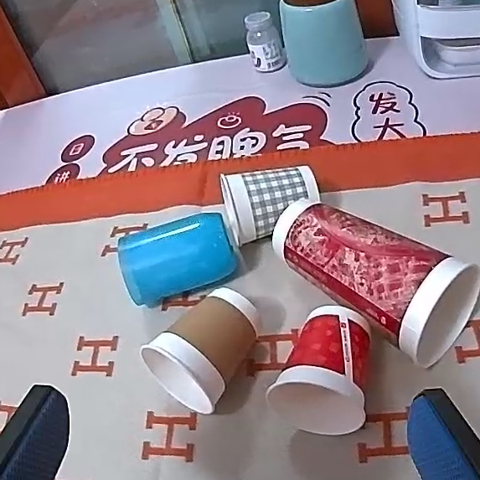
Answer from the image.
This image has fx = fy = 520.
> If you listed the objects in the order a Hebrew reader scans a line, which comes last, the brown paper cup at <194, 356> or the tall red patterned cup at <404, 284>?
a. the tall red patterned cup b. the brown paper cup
b
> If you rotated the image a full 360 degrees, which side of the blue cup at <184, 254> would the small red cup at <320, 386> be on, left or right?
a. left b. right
b
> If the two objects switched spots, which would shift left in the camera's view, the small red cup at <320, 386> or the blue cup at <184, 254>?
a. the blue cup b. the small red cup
b
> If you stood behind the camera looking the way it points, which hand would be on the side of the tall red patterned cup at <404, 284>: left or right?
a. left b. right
b
